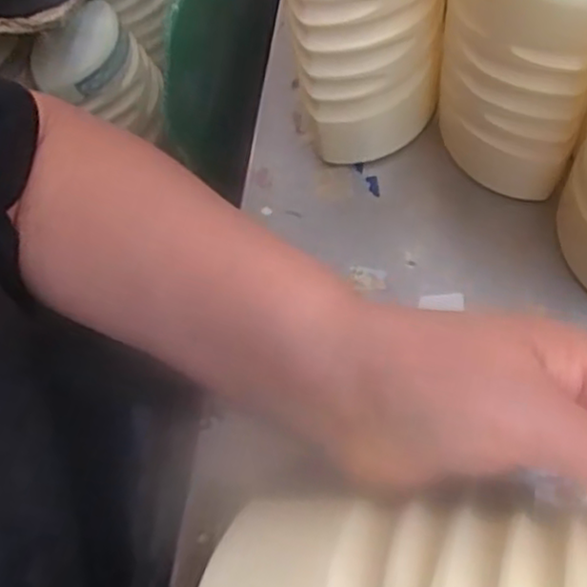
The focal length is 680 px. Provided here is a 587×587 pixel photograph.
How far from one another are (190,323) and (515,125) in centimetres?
18.7

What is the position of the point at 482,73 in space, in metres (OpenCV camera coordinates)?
(0.093, -0.109, 0.316)

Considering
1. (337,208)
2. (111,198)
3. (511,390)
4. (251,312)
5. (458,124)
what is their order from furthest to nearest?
(337,208) > (458,124) > (111,198) > (251,312) > (511,390)

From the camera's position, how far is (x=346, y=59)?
0.330m

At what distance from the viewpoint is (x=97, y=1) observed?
1.968ft

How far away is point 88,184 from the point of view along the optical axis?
0.320 m

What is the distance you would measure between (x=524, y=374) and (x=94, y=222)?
0.195 metres

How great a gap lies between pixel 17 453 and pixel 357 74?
0.224 m

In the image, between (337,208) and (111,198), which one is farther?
(337,208)

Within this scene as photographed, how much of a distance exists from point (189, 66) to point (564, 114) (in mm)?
337

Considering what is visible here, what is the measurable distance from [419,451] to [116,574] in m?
0.202

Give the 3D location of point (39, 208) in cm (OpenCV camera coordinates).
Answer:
(-10.8, -4.0, 31.8)

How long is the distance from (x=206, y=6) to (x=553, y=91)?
332mm

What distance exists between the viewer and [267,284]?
0.872 feet

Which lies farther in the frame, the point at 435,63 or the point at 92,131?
the point at 435,63

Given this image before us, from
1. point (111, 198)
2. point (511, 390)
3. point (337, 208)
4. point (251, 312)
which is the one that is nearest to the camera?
point (511, 390)

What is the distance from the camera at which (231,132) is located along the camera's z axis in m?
0.562

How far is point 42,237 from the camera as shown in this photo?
322 mm

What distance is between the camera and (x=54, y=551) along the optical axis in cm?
30.3

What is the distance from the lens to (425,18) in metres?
0.333

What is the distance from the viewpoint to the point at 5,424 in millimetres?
293

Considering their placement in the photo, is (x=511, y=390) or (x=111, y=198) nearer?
(x=511, y=390)

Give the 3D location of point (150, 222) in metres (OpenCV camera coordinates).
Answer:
(-0.059, -0.032, 0.305)
